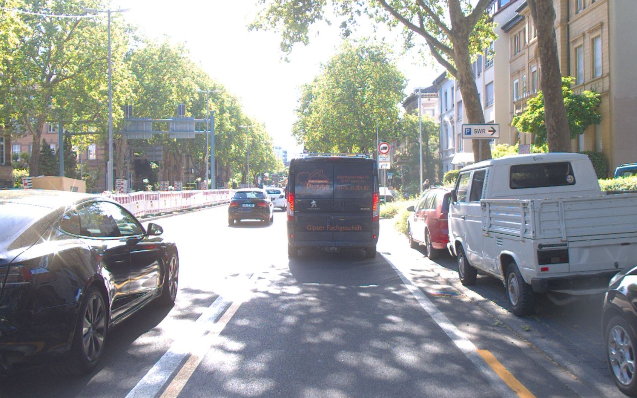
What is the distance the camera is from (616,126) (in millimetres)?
28102

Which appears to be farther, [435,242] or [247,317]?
[435,242]

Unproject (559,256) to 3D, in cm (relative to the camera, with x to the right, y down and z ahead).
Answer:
(257, 58, 642)

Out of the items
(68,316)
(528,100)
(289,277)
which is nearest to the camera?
(68,316)

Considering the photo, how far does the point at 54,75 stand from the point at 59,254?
46.3 m

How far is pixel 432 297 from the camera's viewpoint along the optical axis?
28.4ft

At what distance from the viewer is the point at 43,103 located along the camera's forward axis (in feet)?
139

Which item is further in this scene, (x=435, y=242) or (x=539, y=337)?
(x=435, y=242)

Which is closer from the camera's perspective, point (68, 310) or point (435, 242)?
point (68, 310)

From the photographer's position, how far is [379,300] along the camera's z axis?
839cm

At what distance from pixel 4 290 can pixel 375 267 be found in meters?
8.47

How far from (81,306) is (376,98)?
63.1m

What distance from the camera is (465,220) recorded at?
9.36 m

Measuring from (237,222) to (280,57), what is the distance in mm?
7866

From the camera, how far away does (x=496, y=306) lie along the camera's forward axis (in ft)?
25.3

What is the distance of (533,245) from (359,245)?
20.8ft

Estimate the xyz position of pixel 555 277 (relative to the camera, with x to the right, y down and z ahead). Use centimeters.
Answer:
(252, 80, 642)

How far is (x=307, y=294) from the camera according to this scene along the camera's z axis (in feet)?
28.8

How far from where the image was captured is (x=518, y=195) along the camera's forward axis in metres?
8.30

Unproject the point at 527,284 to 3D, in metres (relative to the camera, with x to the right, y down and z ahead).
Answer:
(2.41, 0.94, 6.95)

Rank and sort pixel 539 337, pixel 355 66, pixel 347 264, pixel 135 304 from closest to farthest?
pixel 539 337 → pixel 135 304 → pixel 347 264 → pixel 355 66

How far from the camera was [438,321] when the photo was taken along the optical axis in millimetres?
7035

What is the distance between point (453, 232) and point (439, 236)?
2012mm
